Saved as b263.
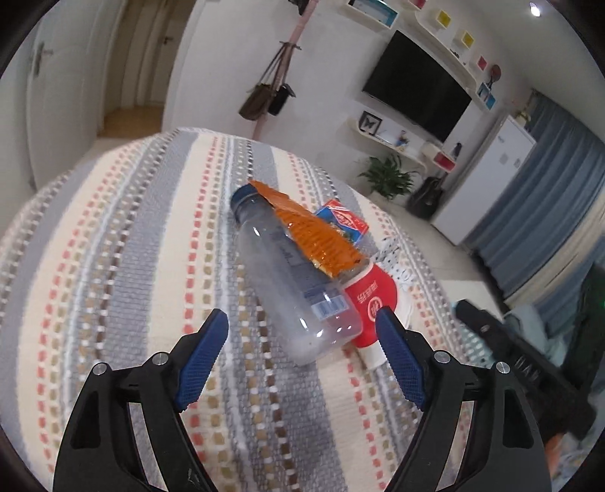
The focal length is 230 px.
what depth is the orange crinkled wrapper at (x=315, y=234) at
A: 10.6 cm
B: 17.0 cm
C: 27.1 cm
B
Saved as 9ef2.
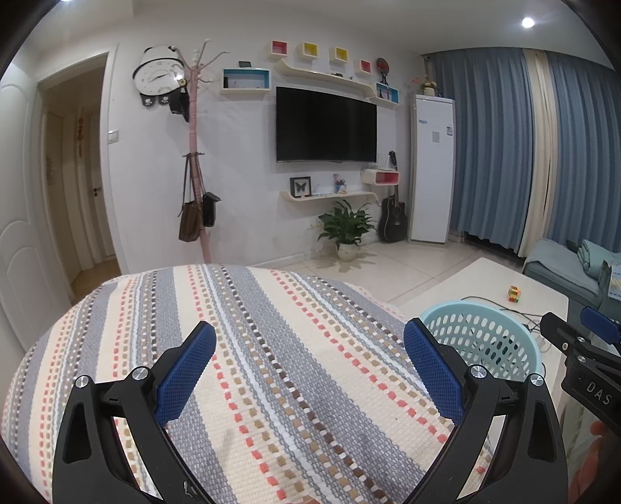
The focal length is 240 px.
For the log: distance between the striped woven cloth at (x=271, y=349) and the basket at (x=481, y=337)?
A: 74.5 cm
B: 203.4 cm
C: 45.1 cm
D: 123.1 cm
C
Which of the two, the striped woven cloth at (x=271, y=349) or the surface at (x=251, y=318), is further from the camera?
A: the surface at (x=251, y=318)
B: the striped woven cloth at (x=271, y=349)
A
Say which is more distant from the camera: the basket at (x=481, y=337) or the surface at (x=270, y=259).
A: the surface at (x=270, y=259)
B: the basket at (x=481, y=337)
A
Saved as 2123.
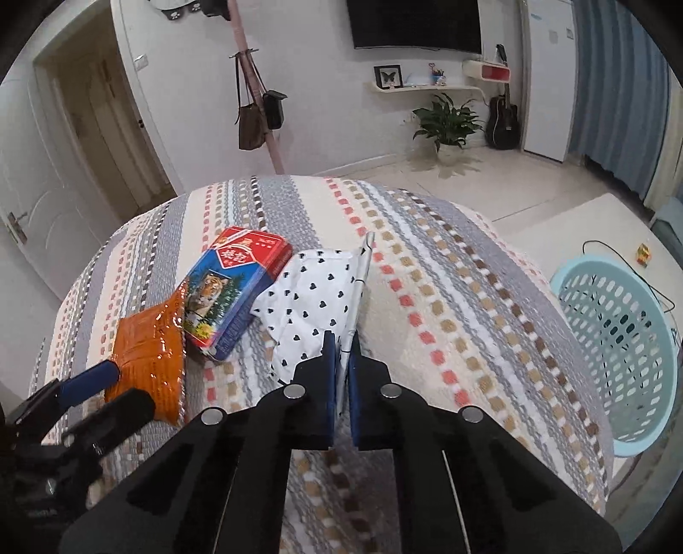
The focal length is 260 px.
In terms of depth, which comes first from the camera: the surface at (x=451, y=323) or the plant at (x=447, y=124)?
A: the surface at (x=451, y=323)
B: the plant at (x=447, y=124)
A
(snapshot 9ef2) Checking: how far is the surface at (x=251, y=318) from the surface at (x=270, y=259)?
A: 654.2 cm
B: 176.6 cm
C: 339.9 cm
B
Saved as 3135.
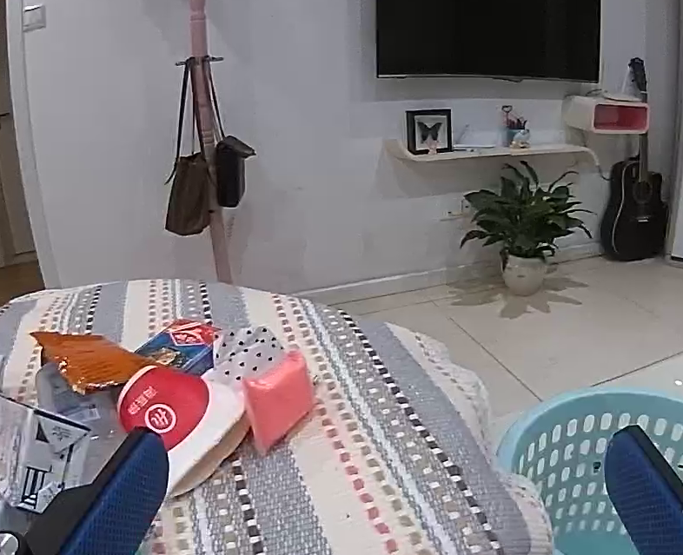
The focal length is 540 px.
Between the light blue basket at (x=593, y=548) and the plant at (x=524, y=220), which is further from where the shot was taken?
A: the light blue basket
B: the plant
B
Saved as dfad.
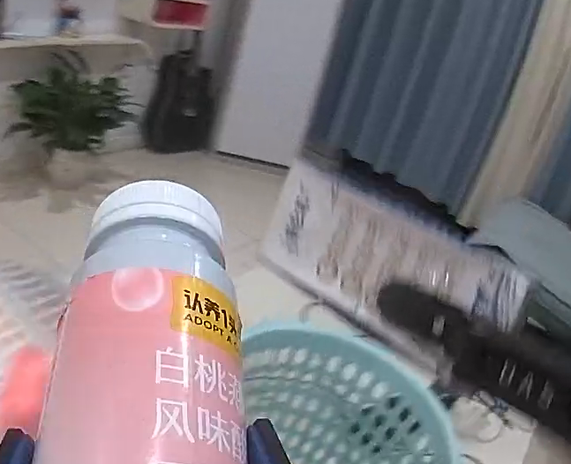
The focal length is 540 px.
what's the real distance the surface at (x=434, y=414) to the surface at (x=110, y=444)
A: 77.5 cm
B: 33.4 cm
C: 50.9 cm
C
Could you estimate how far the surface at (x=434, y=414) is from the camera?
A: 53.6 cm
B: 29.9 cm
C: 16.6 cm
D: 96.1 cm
A
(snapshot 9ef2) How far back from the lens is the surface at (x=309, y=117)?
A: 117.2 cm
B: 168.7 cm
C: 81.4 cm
B
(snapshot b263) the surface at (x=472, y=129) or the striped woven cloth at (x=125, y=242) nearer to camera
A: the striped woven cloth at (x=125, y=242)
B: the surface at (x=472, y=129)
A
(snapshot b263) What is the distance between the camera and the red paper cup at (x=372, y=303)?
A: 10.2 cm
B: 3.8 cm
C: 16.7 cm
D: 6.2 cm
C
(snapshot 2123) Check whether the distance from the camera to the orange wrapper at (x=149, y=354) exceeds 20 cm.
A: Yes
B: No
B
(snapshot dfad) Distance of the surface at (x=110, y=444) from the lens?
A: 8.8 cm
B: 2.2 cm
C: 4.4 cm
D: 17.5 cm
A
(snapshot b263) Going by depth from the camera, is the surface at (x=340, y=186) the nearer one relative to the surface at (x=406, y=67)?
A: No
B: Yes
B
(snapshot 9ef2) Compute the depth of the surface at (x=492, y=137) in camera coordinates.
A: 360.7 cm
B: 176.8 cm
B
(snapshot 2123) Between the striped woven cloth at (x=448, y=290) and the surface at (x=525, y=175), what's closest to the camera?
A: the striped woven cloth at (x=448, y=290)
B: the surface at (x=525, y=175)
A
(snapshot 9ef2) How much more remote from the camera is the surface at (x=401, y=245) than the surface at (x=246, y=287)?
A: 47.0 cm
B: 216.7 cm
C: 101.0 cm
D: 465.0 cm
B
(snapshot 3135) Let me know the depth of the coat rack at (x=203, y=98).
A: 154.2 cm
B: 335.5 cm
A
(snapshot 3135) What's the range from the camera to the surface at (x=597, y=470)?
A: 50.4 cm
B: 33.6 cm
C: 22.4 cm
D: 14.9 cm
A
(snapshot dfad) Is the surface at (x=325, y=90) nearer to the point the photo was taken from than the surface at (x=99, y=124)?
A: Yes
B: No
B
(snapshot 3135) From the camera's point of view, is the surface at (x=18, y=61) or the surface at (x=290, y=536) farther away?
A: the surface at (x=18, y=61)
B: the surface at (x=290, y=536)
A
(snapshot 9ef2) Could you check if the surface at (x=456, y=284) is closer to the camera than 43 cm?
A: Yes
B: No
B
